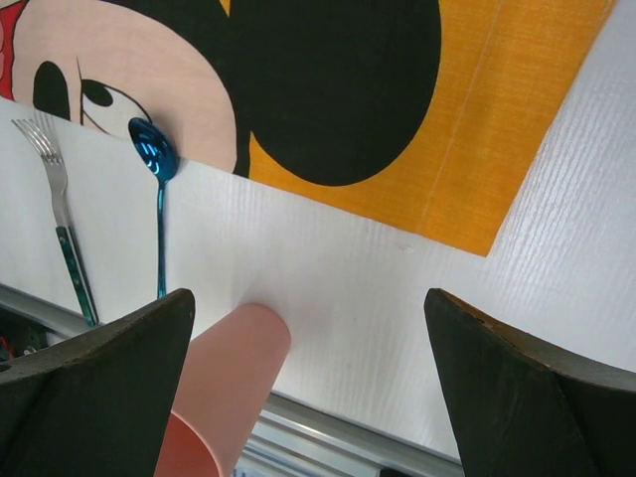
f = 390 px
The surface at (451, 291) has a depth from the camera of 10.4 in.
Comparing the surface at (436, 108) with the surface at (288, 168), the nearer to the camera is the surface at (436, 108).
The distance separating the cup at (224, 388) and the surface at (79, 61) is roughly 10.5 in.
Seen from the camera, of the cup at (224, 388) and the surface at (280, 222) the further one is the surface at (280, 222).
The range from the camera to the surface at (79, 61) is 11.6 in.
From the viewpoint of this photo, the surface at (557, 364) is 3.1 in away.
